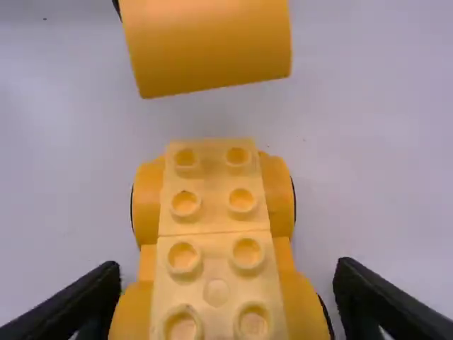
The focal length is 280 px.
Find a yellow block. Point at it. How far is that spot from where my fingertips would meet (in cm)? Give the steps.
Where the fingertips would meet: at (229, 275), depth ≈ 9.5 cm
Yellow block: at (194, 45), depth ≈ 5.4 cm
Ahead = object depth − fingertip depth = 5.4 − 9.5 = -4.1 cm
Right of the fingertips ≈ -0.7 cm
Down from the fingertips ≈ -6.0 cm
Distance = √(ahead² + right² + down²) = √((-4.1)² + (-0.7)² + (-6.0)²) = 7.3 cm
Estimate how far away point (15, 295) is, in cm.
10.6
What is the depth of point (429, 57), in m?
0.209
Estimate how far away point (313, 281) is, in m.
0.109
